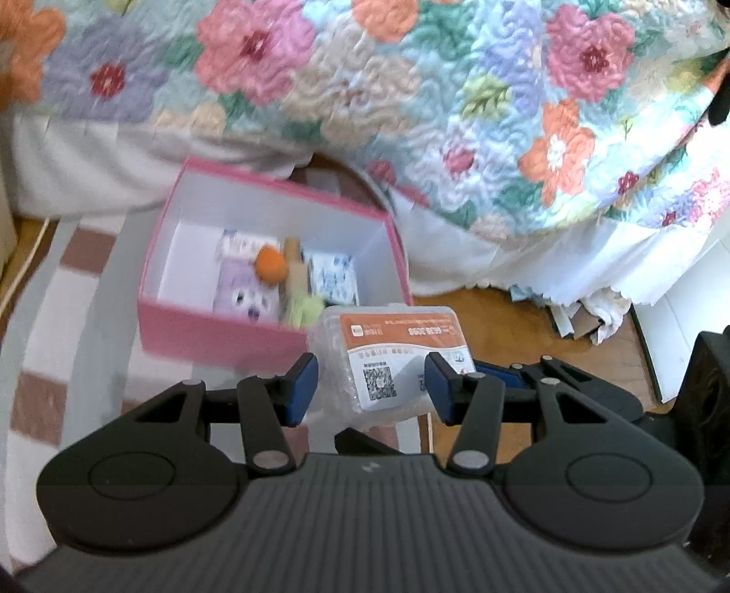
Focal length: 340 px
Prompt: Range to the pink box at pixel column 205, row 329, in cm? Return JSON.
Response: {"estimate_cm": 27.1}

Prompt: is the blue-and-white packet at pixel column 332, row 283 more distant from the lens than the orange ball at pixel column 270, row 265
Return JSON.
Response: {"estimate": true}

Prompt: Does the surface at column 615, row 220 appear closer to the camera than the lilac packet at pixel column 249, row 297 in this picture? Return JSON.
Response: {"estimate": false}

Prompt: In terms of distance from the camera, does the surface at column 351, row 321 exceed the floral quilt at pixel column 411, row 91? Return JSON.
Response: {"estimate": false}

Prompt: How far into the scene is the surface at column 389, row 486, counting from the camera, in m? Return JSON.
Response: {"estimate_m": 0.054}

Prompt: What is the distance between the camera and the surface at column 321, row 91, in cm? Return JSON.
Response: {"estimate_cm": 34.5}

